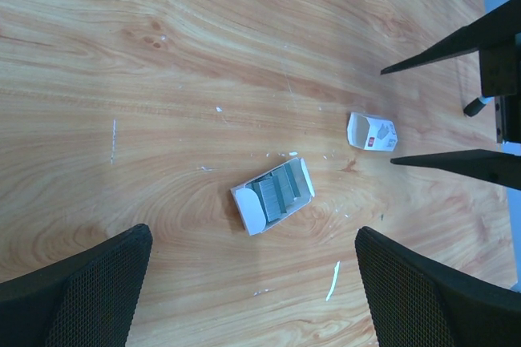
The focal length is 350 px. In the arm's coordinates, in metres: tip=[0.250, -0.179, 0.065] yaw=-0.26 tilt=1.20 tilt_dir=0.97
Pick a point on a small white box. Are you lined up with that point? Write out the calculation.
Small white box: at (256, 207)
Where the gripper would land if it went straight down: (184, 237)
Gap right in the picture ~ 0.036 m
Gap up in the picture ~ 0.019 m
Picture right, in the arm's axes = (cos(yaw), sin(yaw)) = (cos(-0.26), sin(-0.26)) = (0.966, -0.257)
Picture up, in the arm's axes = (-sin(yaw), cos(yaw)) = (0.257, 0.966)
Move = gap right * picture right + gap up * picture up = 0.036 * (0.966, -0.257) + 0.019 * (0.257, 0.966) = (0.040, 0.009) m
Goal = tip + move = (0.250, -0.179) + (0.040, 0.009) = (0.290, -0.170) m
Distance to move = sqrt(0.040**2 + 0.009**2) = 0.041 m
Lined up (within 0.02 m)? 0.041 >= 0.02, so no
